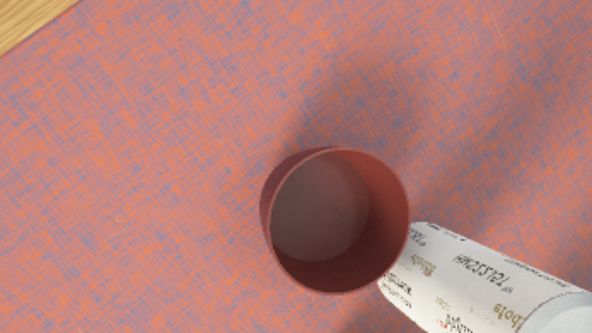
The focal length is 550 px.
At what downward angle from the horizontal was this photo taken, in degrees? Around 74°.
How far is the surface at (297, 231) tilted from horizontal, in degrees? Around 0°.
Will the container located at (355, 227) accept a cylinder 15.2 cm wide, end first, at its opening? No.
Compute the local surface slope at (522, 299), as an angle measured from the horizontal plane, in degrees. Around 90°.
